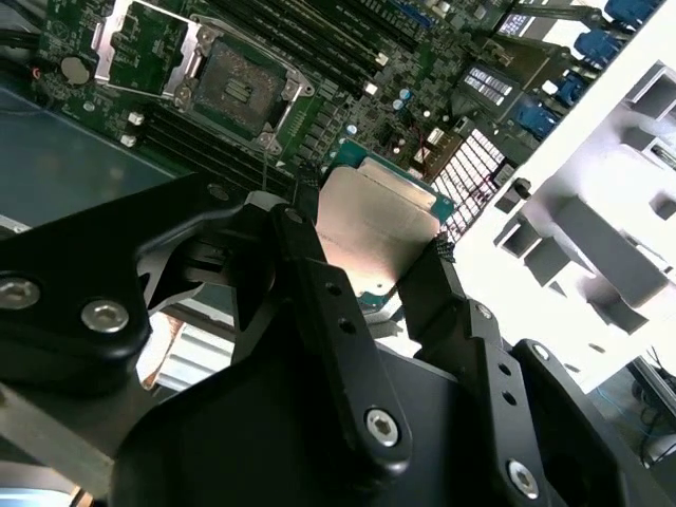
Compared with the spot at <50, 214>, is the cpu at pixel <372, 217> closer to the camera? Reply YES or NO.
YES.

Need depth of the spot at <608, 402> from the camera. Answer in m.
1.829 m.

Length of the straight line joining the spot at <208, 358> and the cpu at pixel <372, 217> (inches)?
17.1 in.

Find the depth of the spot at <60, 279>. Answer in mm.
64 mm.

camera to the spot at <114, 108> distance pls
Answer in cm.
33.6 cm.

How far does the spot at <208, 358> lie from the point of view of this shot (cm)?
51.7 cm.

